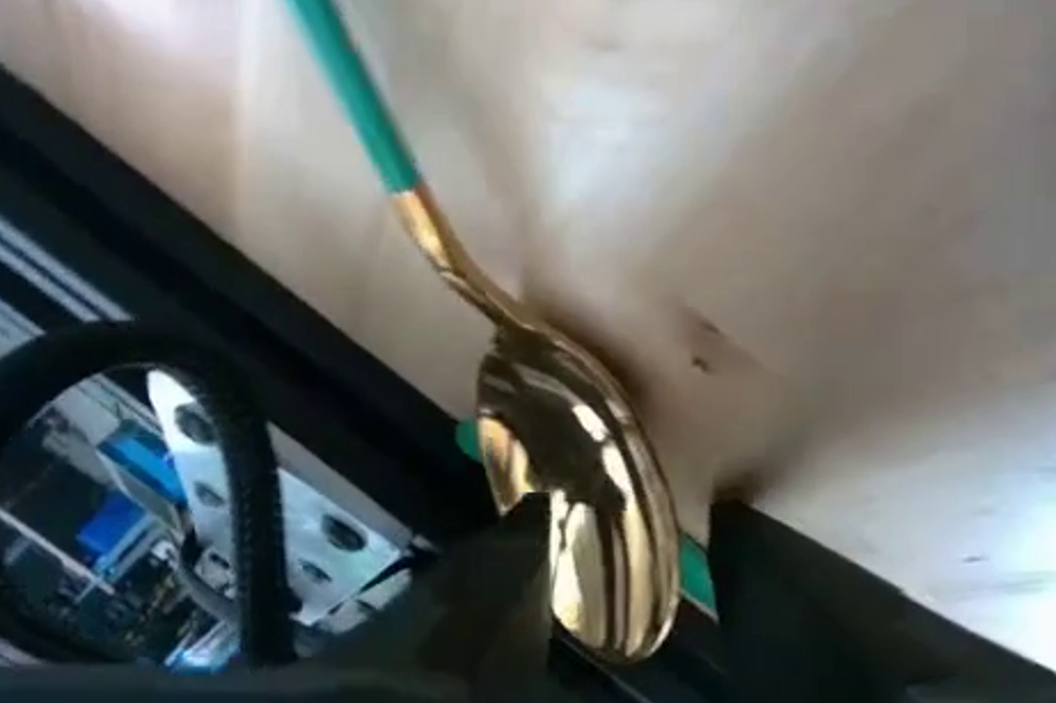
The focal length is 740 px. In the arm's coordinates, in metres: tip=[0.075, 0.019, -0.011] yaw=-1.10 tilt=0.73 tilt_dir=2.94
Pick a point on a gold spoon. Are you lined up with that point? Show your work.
Gold spoon: pixel (573, 495)
Where the gripper would land if lowered straight down: (634, 528)
Error right in the image ~ -0.007 m
Error up in the image ~ 0.010 m
Image right, in the arm's axes = (cos(yaw), sin(yaw)) = (cos(-1.10), sin(-1.10)) = (0.454, -0.891)
Image up, in the arm's axes = (-sin(yaw), cos(yaw)) = (0.891, 0.454)
Move = error right * image right + error up * image up = -0.007 * (0.454, -0.891) + 0.010 * (0.891, 0.454) = (0.006, 0.011) m
Goal = tip + move = (0.075, 0.019) + (0.006, 0.011) = (0.081, 0.030) m
Length of the move = sqrt(0.006**2 + 0.011**2) = 0.013 m
Lined up (within 0.02 m)? 0.013 < 0.02, so yes
